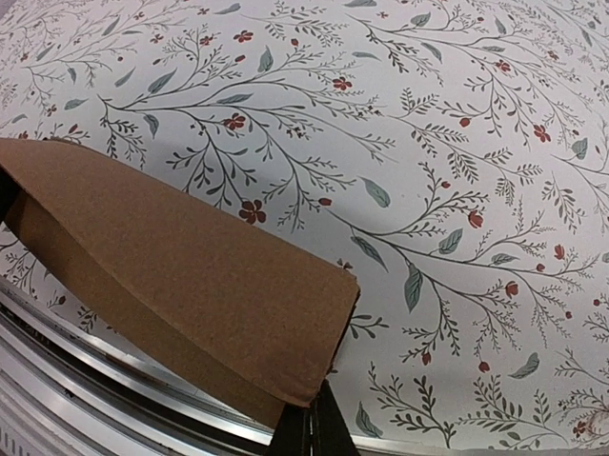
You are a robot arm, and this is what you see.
Of the paper box at pixel (180, 270) and the metal rail at pixel (113, 380), the one sitting further away is the metal rail.
The photo places the spot at pixel (552, 199) at a depth of 207 millimetres.
Out of the spot at pixel (305, 404) and the spot at pixel (564, 400), closest to the camera is the spot at pixel (305, 404).
The camera is separated from the spot at pixel (539, 404) by 170 millimetres.
